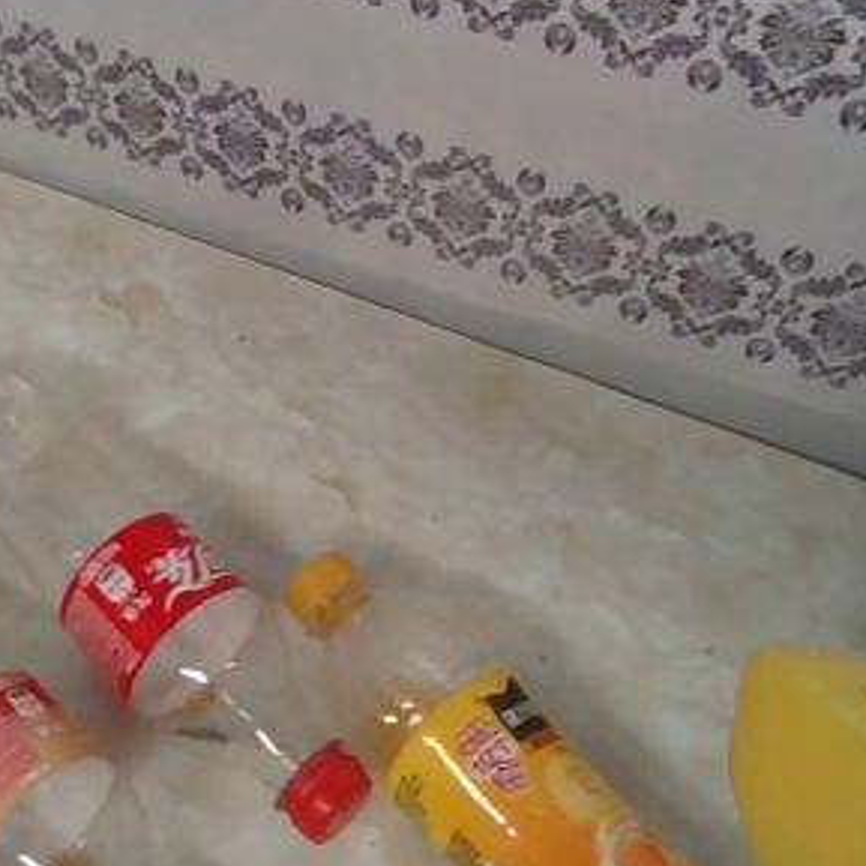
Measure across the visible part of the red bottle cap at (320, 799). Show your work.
Physical size ≈ 3.0 cm
Endpoints: (295, 825), (358, 761)
Apparent size = √((358 - 295)² + (825 - 761)²) = 90 px
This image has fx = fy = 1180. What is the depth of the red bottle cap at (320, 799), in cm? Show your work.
Depth = focal length · physical size / apparent size = 1180 · 3.0 / 90 = 39.3 cm
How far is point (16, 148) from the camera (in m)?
0.68
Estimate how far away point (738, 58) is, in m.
0.46
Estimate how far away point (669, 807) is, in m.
0.43
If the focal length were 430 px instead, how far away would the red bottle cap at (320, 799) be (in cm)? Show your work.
Depth = focal length · physical size / apparent size = 430 · 3.0 / 90 = 14.3 cm
